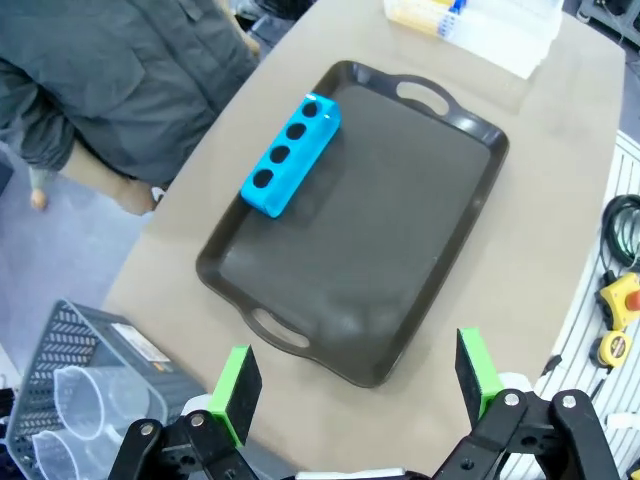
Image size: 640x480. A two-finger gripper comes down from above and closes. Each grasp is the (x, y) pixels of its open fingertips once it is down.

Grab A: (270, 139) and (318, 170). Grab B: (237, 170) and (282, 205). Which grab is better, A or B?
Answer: A

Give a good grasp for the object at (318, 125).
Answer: [[278, 128], [323, 162]]

